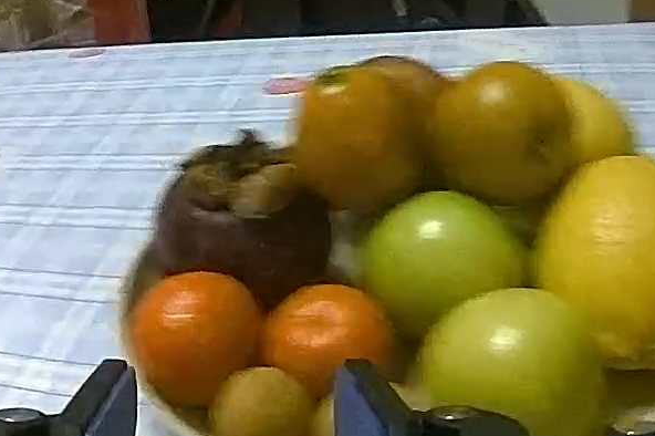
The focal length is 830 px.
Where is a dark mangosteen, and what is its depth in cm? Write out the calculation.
Pixel: (247, 236)
Endpoints: (169, 189), (329, 245)
Span in pixels = sqrt((329 - 169)^2 + (245 - 189)^2) = 170 px
Real span: about 5.4 cm
Distance from the camera = focal length * real span / span in pixels = 830 * 5.4 / 170 = 26.4 cm
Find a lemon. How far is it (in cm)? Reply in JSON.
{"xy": [627, 257], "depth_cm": 19.9}
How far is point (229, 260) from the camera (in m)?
0.247
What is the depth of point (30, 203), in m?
0.390
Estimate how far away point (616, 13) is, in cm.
118.0
